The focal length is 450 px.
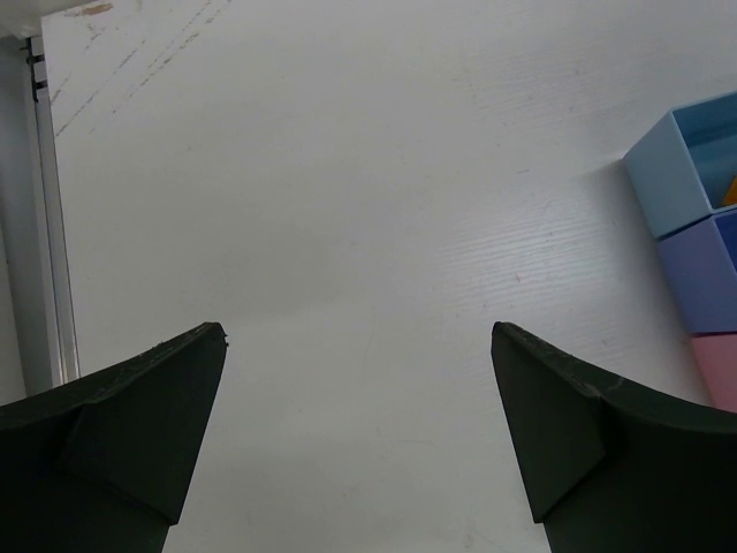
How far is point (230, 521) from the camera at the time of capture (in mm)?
343

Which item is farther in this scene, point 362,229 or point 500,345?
point 362,229

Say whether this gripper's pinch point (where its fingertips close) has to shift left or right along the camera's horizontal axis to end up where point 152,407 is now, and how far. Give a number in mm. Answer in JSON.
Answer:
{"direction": "left", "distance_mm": 45}

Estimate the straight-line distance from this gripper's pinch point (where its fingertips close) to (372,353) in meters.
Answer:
0.207

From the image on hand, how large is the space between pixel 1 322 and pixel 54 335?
62 millimetres

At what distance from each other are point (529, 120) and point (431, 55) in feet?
0.334

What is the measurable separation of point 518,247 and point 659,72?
189mm

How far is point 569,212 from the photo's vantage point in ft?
1.166

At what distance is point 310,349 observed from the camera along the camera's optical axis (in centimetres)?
35.8

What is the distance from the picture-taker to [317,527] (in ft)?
1.105

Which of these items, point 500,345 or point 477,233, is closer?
point 500,345

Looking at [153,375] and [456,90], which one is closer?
[153,375]

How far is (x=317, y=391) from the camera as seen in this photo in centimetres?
35.3

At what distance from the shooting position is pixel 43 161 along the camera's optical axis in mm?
440

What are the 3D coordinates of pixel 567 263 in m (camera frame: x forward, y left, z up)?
(0.350, -0.152, 0.015)

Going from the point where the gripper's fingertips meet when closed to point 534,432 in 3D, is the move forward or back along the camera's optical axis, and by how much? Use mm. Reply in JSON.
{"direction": "back", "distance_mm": 39}

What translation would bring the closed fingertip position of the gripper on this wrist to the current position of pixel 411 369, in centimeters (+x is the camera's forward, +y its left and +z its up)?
(19.9, -3.7, -5.0)

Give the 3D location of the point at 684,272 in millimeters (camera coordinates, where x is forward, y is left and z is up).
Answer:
(314, -221, 7)

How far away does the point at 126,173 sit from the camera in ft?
1.310

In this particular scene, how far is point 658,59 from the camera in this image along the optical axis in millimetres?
368

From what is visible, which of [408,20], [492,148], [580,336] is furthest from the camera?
[408,20]

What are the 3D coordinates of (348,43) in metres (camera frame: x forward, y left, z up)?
(0.398, 0.021, 0.213)

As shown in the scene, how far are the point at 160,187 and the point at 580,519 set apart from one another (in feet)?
1.321

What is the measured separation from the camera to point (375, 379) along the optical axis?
350 millimetres

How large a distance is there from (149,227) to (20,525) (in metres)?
0.360

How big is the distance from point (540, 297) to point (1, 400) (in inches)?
19.15

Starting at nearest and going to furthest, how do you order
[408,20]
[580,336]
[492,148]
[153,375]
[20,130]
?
[153,375]
[580,336]
[492,148]
[408,20]
[20,130]
